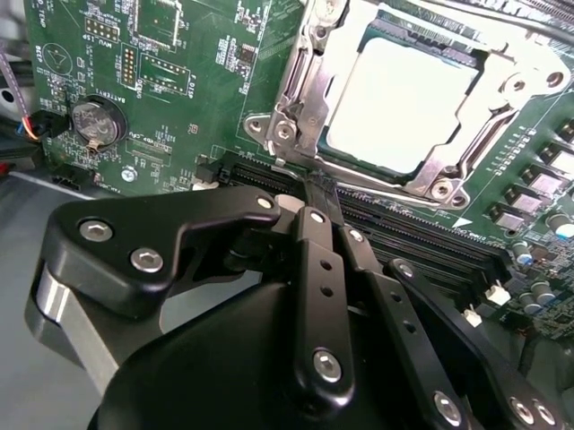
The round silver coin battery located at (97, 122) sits one hundred fifty-one millimetres from the camera.
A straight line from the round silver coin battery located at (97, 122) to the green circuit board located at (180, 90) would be forty millimetres long.
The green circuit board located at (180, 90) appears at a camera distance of one hundred forty-four millimetres.
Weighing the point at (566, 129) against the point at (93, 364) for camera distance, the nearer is the point at (93, 364).
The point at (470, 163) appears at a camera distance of one hundred forty millimetres.
